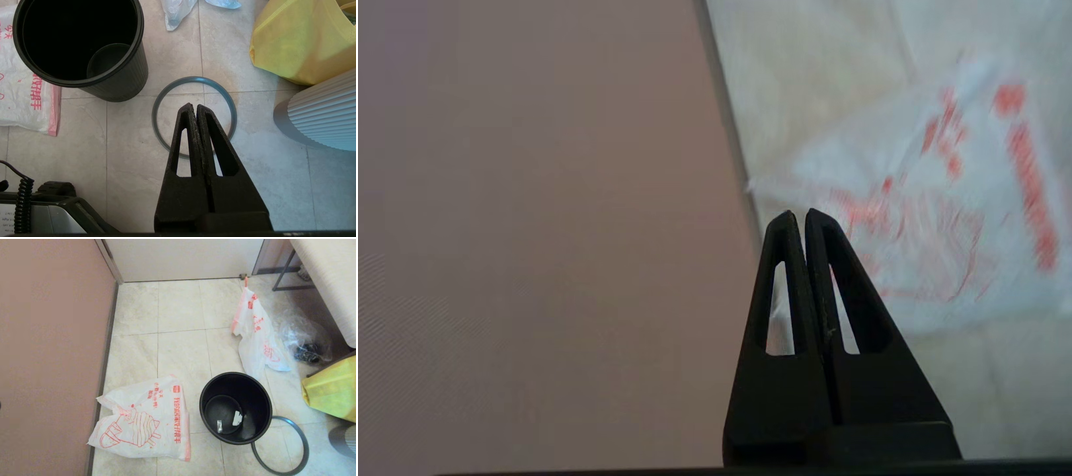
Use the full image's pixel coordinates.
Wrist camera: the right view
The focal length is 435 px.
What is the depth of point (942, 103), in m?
0.588
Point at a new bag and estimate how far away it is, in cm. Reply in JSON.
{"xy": [937, 199], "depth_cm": 59.2}
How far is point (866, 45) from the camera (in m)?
0.754
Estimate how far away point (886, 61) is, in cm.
74.2
